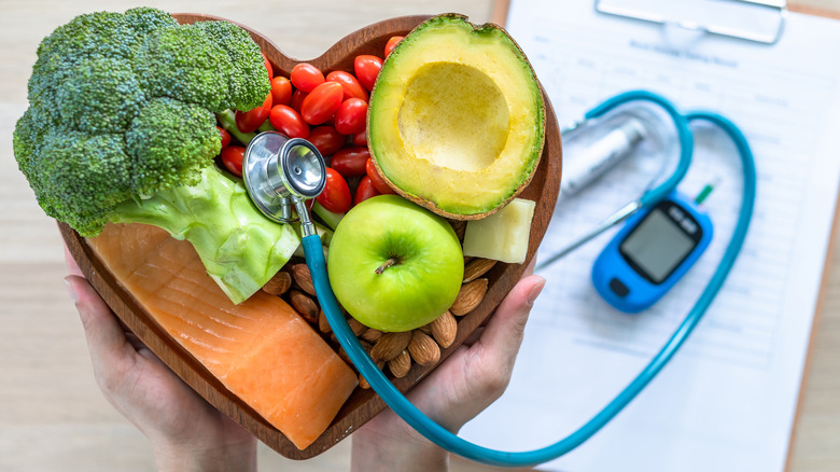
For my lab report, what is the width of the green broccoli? 5.2 inches
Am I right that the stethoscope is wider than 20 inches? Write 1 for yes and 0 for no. 0
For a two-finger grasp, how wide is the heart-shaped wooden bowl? 10.2 inches
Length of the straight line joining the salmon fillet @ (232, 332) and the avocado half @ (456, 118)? 6.8 inches
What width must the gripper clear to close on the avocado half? 3.6 inches
